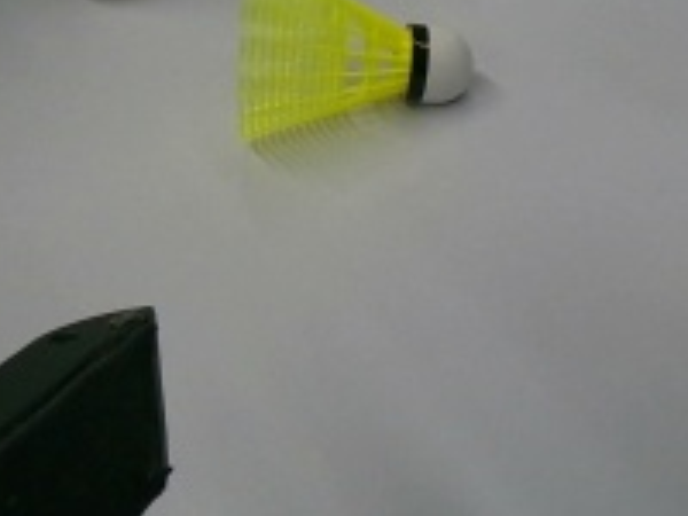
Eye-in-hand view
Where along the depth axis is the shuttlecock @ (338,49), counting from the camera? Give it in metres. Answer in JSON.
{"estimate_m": 0.255}
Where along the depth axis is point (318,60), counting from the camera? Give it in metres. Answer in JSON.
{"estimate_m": 0.255}
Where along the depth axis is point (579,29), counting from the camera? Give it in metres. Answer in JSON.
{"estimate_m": 0.288}
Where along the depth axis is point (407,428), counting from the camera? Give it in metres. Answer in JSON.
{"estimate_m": 0.187}
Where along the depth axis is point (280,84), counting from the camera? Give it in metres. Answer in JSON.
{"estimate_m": 0.258}
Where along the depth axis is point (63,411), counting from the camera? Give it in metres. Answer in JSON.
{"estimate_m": 0.065}
